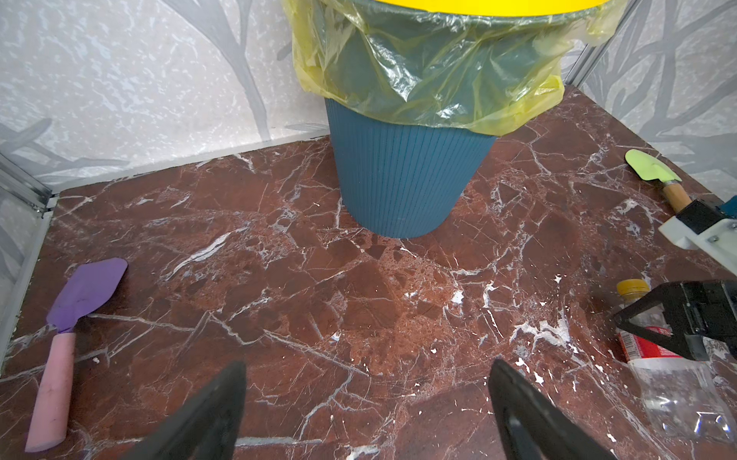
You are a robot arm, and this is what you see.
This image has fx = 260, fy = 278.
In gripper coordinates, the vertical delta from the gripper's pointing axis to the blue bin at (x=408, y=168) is 19 mm up.
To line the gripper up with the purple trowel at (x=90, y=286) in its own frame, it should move 352 mm to the left and 123 mm down.
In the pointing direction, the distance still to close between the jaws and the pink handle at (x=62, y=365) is 129 mm.
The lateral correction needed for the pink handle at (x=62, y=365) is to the left.
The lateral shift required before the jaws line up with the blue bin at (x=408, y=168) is 46 mm to the right.
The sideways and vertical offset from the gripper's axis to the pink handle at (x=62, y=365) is 325 mm to the left and 159 mm down.
